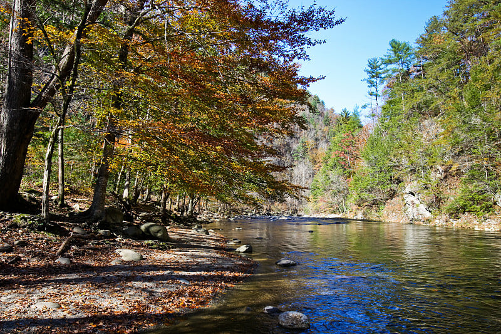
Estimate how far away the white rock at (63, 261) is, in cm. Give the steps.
Endpoints: (55, 260), (70, 262)
Real size ≈ 38.4 cm
Size in the image = sqrt((70 - 55)^2 + (262 - 260)^2) = 15 px
Focal length ≈ 270 px
Distance from the camera = focal length * real size / size in the image = 270 * 38.4 / 15 = 691.2 cm
